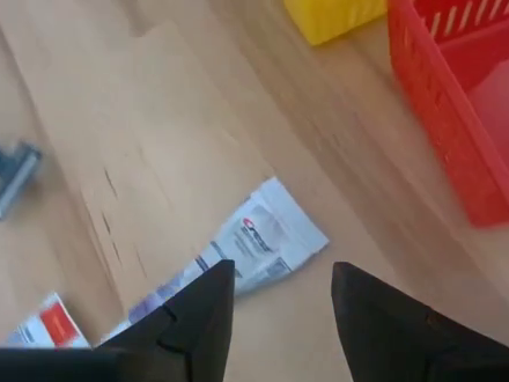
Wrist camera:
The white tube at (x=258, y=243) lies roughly 0.05 metres from the fingertips.
